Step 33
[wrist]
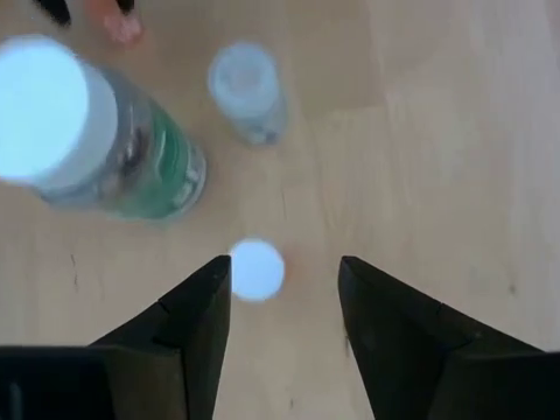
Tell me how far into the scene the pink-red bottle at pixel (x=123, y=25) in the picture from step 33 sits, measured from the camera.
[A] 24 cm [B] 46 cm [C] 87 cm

[A]

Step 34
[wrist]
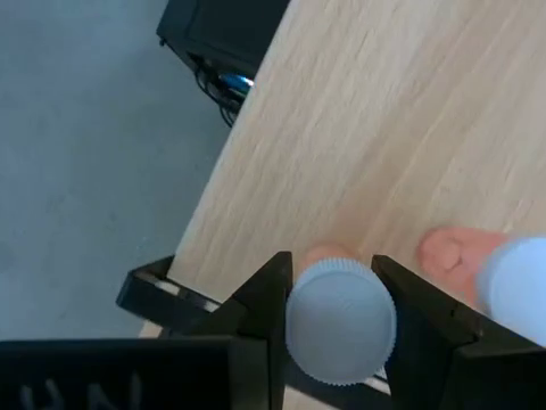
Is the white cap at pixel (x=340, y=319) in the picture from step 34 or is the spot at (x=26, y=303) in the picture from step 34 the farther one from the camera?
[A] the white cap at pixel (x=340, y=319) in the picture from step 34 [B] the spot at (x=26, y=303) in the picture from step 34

[B]

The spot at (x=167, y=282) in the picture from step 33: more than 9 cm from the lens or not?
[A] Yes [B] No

[A]

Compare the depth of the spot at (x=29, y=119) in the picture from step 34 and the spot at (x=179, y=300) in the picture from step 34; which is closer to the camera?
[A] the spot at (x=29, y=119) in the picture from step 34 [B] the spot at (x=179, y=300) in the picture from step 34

[B]

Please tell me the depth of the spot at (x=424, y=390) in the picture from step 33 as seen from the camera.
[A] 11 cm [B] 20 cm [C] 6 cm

[C]

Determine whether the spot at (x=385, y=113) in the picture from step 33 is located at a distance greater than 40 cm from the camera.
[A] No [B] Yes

[A]

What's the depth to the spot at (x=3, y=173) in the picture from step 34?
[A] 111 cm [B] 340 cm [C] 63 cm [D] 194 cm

[A]

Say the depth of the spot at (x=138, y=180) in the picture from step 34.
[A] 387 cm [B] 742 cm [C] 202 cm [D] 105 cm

[D]

